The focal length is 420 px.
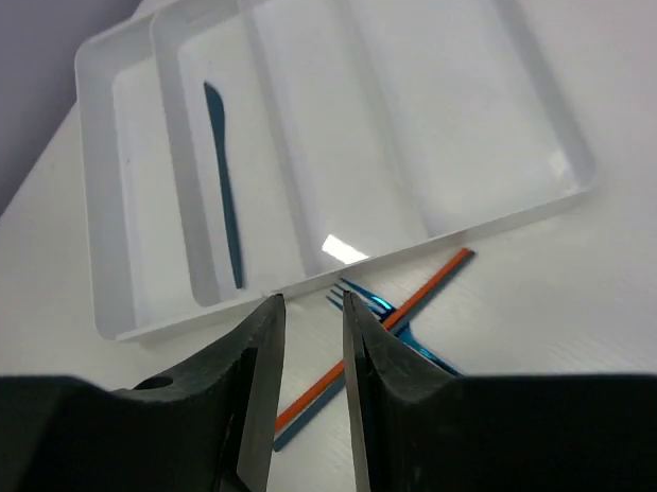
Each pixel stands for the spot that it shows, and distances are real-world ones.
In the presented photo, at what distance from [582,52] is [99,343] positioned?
1.389 feet

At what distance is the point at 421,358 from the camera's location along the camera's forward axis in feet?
0.292

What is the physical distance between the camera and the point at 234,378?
7.8cm

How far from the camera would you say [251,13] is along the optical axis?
36.5 cm

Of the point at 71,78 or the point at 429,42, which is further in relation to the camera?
the point at 71,78

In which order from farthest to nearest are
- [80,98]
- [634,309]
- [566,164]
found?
[80,98]
[566,164]
[634,309]

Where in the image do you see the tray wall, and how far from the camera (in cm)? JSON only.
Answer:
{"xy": [453, 222], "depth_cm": 27.9}

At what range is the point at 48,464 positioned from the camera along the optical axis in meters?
0.031

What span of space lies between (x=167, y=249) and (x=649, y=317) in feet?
1.091

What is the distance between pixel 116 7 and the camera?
0.423 m

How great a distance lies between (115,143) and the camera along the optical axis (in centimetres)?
38.1

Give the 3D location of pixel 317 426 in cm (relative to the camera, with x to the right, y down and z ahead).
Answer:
(-0.7, 12.0, 27.7)

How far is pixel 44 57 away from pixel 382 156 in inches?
13.37

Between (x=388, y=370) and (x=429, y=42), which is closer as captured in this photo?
(x=388, y=370)

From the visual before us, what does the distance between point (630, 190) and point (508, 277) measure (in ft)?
0.296

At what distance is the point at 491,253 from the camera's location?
0.884ft

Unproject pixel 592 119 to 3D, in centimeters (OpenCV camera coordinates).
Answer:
(17.2, -8.2, 27.1)

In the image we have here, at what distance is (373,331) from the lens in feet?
0.345
